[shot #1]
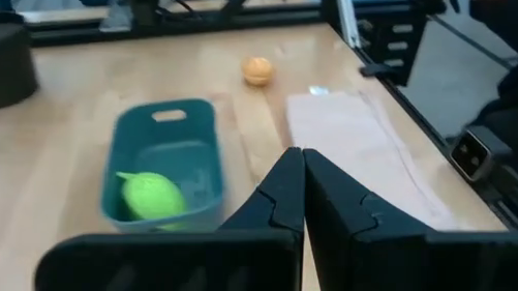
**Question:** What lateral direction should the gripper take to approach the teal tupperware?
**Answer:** Left.

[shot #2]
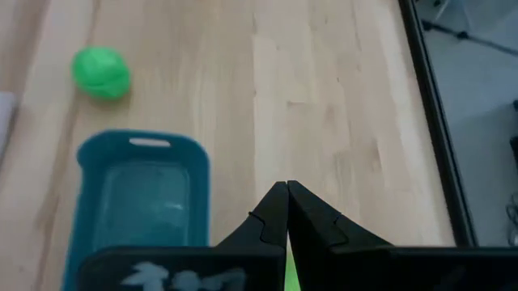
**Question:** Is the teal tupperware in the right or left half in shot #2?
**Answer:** Left.

